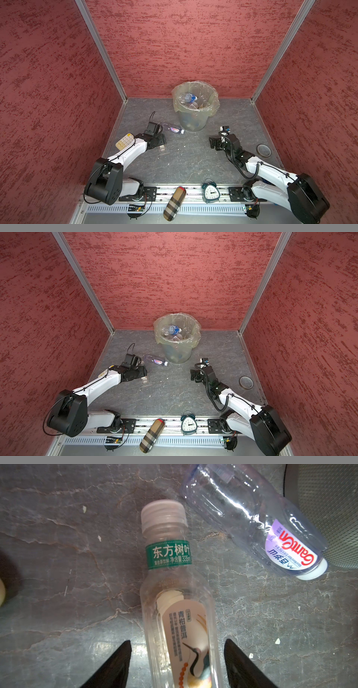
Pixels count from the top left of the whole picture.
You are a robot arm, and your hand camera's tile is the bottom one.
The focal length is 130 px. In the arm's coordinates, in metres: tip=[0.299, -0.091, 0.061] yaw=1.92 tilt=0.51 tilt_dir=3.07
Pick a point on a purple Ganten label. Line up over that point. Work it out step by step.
Purple Ganten label: at (289, 547)
Where the gripper would land: (166, 622)
Gap right in the image ≈ 0.110 m
Gap up in the image ≈ 0.075 m
Image right, in the arm's axes = (cos(yaw), sin(yaw)) = (cos(1.92), sin(1.92)) = (-0.342, 0.940)
Image up, in the arm's axes = (-sin(yaw), cos(yaw)) = (-0.940, -0.342)
Move = gap right · image right + gap up · image up = 0.110 · (-0.342, 0.940) + 0.075 · (-0.940, -0.342) = (-0.108, 0.078) m
Goal = tip + move = (0.299, -0.091) + (-0.108, 0.078) = (0.191, -0.013) m
Length of the move = √((-0.108)² + 0.078²) = 0.133 m
Already lined up (within 0.02 m)? 0.133 ≥ 0.02, so no
